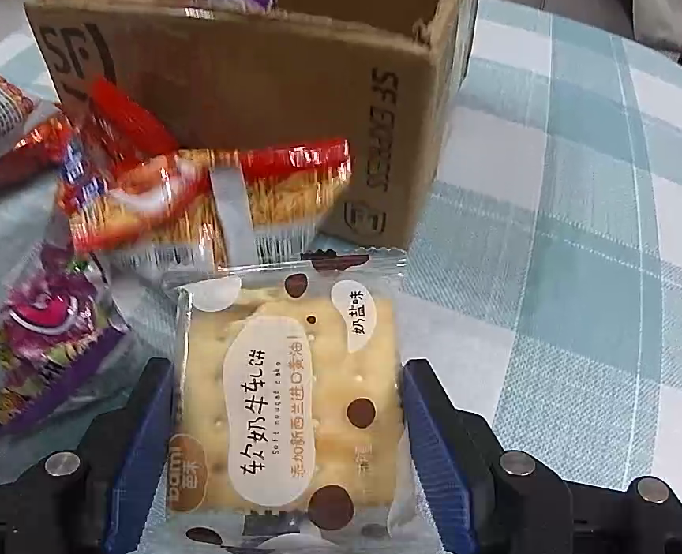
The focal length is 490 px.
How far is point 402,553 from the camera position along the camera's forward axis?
0.347 ft

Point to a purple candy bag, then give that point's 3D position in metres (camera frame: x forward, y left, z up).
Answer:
[53,338], at (0.130, 0.088, -0.020)

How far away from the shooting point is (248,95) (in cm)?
16.7

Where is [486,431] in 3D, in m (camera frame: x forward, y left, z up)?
(0.088, -0.029, -0.030)

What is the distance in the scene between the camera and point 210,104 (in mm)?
178

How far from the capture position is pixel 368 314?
0.127 meters

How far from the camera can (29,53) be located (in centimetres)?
35.3

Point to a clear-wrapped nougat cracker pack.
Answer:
[290,409]

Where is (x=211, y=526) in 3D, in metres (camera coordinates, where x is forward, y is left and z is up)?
(0.095, 0.027, -0.056)

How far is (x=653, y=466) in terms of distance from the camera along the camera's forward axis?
6.12 inches

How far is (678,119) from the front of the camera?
297mm

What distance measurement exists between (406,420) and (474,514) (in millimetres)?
40

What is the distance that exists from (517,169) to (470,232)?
5.9cm

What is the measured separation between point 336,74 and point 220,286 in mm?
76

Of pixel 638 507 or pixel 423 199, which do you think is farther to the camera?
pixel 423 199

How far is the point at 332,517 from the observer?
0.099 meters

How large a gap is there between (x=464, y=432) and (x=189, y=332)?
72 millimetres

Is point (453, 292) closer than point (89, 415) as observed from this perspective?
No

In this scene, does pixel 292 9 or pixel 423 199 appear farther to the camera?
pixel 292 9
